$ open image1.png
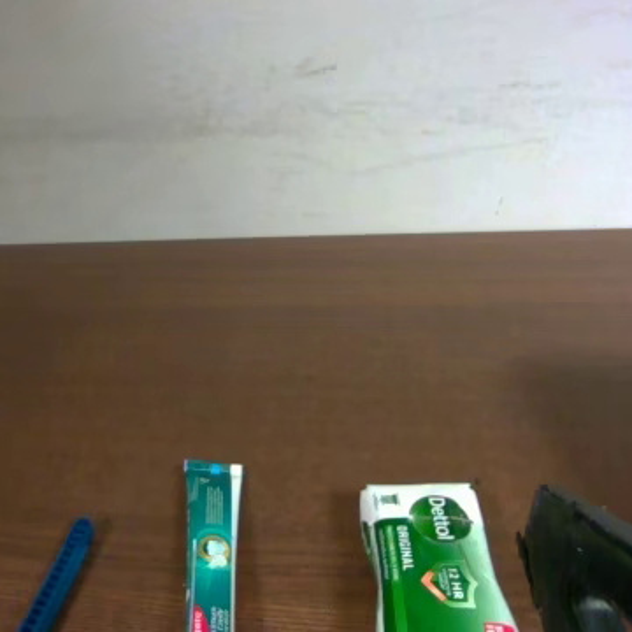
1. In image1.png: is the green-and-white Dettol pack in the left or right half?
right
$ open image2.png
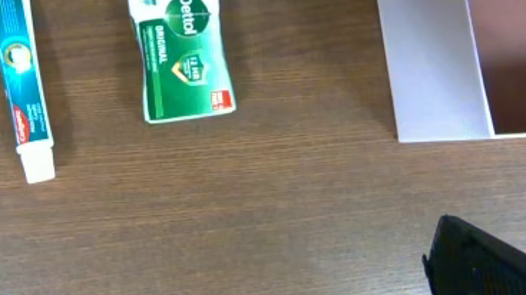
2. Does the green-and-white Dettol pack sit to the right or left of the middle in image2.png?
left
